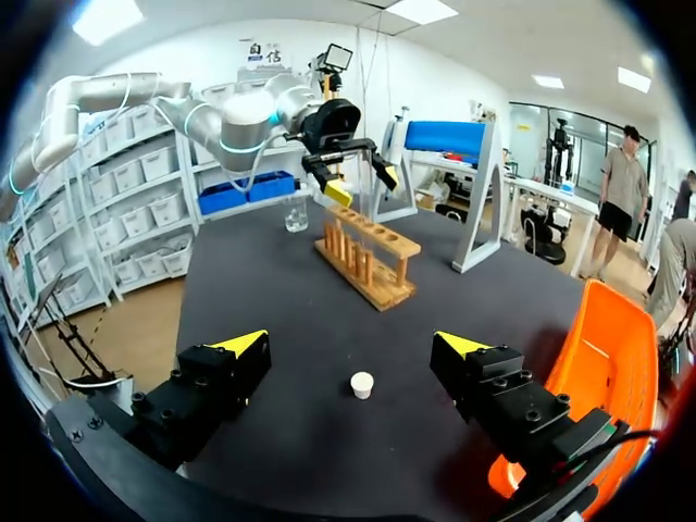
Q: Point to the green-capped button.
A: The camera can't see the green-capped button from here.
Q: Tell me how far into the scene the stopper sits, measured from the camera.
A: 189 millimeters
